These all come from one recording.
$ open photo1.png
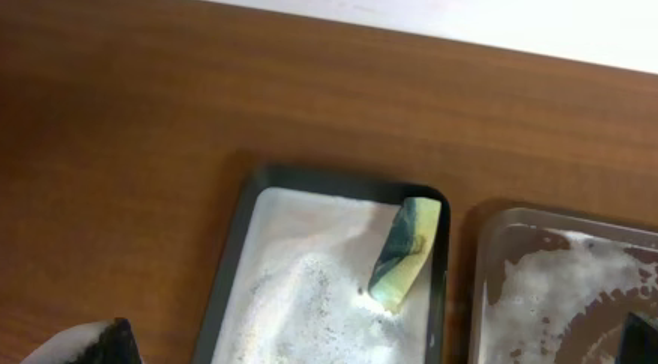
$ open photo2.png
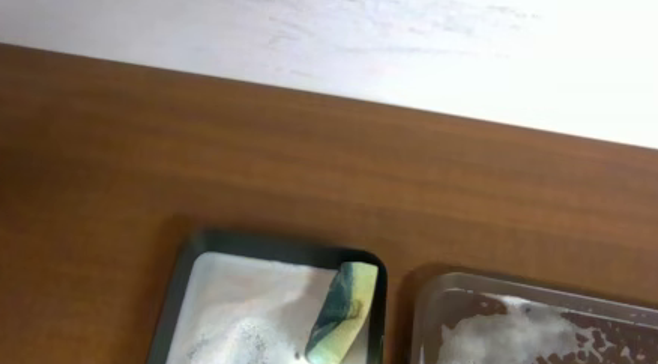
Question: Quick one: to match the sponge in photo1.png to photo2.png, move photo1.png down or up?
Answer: Down.

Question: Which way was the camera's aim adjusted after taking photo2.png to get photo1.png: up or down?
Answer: Down.

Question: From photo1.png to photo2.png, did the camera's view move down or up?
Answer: Up.

